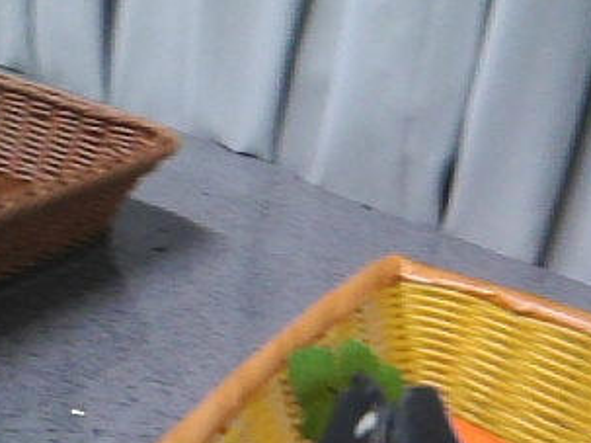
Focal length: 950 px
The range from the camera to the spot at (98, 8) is 84.7 cm.
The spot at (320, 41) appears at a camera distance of 76.1 cm.
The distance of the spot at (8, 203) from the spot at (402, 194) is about 32.6 cm.
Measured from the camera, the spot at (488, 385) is 47.0 cm away.
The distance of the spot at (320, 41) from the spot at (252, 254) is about 21.5 cm.
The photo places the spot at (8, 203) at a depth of 48.5 cm.
